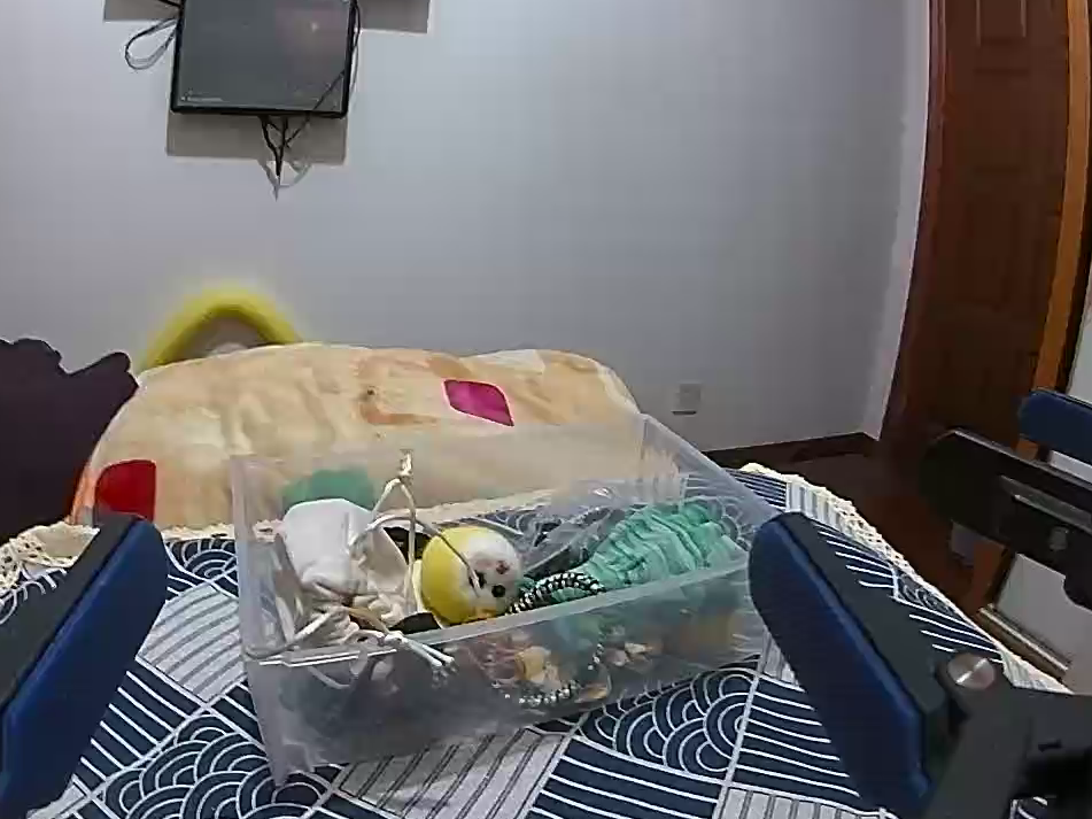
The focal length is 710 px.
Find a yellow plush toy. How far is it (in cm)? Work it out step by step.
Position in the image: (469, 580)
Edges: (418, 576), (521, 571)
Size in pixels = √((521 - 418)² + (576 - 571)²) = 103 px
Actual size ≈ 4.7 cm
Distance = focal length · actual size / size in pixels = 710 · 4.7 / 103 = 32.4 cm
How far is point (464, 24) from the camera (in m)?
1.58
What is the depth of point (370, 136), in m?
1.58
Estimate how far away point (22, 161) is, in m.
1.36
